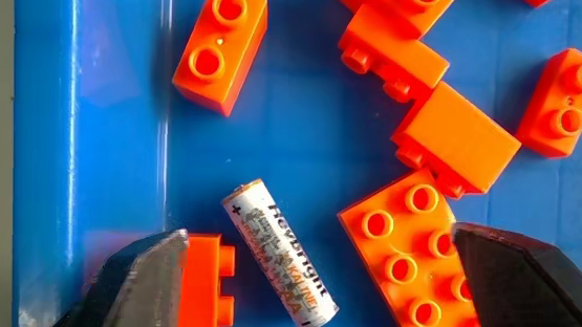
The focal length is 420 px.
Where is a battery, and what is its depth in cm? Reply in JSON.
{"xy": [252, 208], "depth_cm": 12.1}
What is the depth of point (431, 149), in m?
0.123
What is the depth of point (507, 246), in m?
0.079
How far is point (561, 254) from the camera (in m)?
0.073
